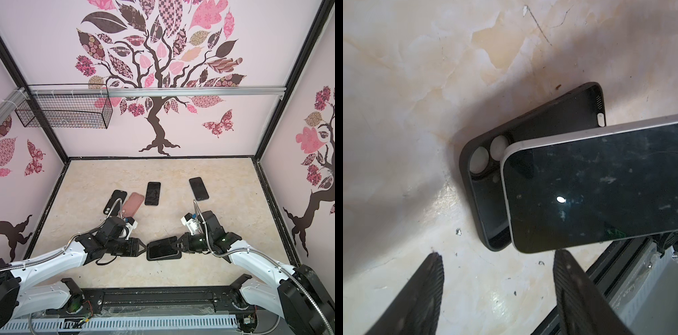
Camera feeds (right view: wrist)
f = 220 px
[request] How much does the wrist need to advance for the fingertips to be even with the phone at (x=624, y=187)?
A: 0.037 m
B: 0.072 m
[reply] A: 0.037 m
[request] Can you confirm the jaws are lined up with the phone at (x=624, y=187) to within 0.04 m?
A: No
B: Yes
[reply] A: No
